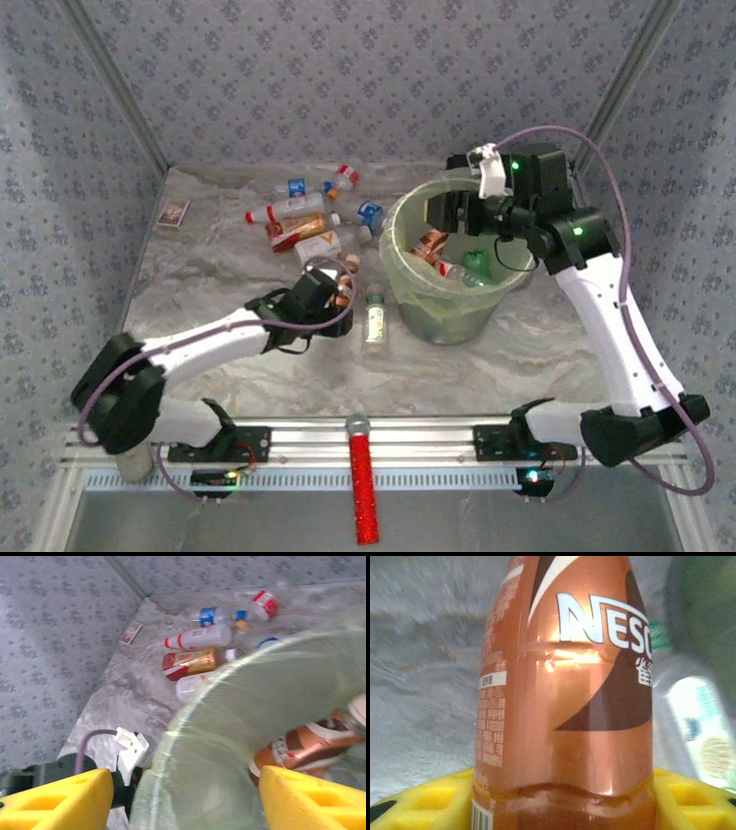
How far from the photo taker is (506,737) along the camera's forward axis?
59mm

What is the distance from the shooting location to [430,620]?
0.153 m

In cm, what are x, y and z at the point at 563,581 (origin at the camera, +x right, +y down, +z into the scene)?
(0.2, -3.1, 6.2)

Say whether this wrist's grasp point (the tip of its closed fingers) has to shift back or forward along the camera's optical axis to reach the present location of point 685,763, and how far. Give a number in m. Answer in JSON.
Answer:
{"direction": "forward", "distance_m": 0.024}

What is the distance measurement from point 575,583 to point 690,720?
100mm

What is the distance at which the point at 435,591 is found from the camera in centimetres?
15.6

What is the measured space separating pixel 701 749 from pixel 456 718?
14.8 centimetres

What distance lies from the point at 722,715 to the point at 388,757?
0.666 feet

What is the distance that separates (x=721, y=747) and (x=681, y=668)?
48mm

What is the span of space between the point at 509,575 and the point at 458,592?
110 millimetres

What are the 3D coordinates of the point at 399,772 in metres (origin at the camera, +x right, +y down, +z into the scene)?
(-0.097, 0.050, 0.139)

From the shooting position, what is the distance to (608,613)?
0.062 m

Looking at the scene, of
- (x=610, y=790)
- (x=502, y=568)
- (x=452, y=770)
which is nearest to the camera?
(x=610, y=790)

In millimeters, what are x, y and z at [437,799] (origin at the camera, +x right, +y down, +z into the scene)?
(-38, 34, 71)

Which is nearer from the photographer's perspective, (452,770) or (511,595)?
(511,595)

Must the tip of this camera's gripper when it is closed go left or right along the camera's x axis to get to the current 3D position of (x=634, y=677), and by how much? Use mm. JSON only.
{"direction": "right", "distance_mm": 21}

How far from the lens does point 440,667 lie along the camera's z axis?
0.151 metres

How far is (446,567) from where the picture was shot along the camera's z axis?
159mm

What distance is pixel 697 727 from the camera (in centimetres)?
12.0

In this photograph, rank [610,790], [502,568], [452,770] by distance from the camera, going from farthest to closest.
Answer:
[502,568] > [452,770] > [610,790]

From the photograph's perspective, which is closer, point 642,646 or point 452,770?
point 642,646

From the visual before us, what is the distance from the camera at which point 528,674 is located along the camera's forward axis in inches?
2.33

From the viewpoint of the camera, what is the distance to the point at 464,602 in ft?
0.523

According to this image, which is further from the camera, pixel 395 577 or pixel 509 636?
pixel 395 577

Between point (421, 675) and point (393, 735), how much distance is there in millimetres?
41

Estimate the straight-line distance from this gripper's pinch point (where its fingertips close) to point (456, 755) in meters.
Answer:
0.086

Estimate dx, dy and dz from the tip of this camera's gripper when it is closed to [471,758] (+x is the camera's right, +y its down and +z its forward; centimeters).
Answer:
(-5.7, 0.8, 5.6)
